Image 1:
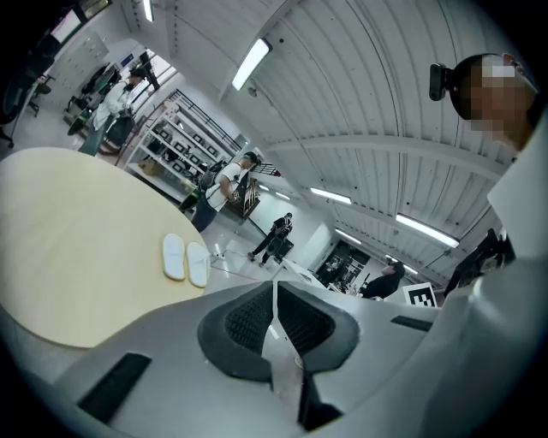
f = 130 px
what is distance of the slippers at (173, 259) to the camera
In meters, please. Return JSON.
{"estimate_m": 0.41}
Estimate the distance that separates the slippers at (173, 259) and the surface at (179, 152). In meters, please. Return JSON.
{"estimate_m": 3.15}
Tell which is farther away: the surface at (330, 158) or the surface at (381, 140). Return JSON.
{"estimate": "surface at (330, 158)"}
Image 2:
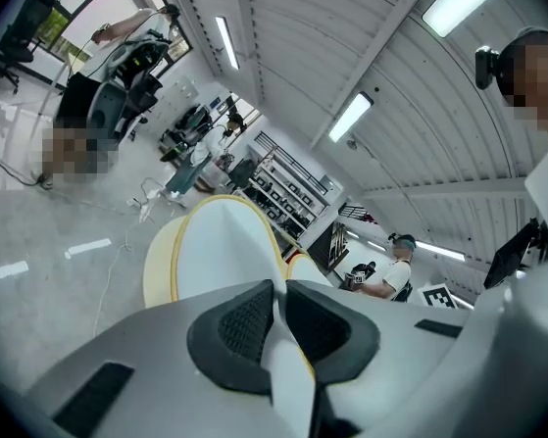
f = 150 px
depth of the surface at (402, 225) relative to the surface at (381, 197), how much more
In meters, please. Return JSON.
{"estimate_m": 0.50}
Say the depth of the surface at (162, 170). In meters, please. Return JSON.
{"estimate_m": 2.54}
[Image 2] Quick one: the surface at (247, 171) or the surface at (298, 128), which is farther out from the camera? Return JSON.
{"estimate": "surface at (298, 128)"}
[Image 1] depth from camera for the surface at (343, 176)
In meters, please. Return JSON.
{"estimate_m": 2.82}
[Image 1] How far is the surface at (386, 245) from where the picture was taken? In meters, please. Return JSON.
{"estimate_m": 3.99}
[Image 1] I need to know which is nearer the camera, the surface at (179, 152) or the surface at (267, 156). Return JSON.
{"estimate": "surface at (179, 152)"}
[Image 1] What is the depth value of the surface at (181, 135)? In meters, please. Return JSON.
{"estimate_m": 2.35}
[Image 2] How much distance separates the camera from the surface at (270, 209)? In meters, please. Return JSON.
{"estimate_m": 3.61}
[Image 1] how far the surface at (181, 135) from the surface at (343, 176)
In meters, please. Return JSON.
{"estimate_m": 4.01}
